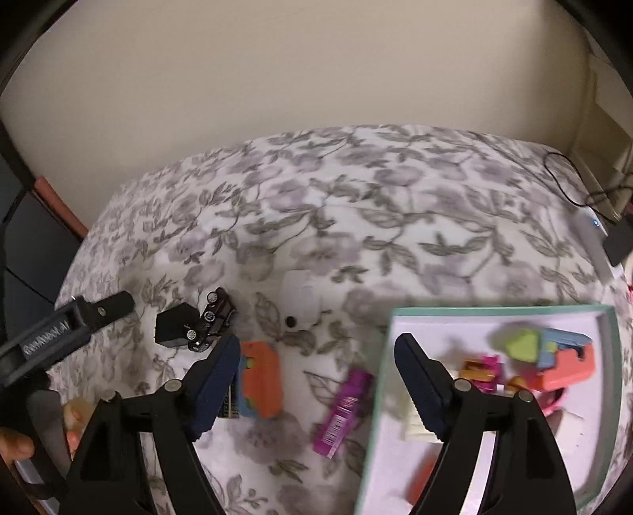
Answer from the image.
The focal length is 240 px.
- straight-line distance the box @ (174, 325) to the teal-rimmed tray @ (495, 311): 0.31 meters
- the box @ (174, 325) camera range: 0.22 meters
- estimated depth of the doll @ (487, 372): 0.14 meters
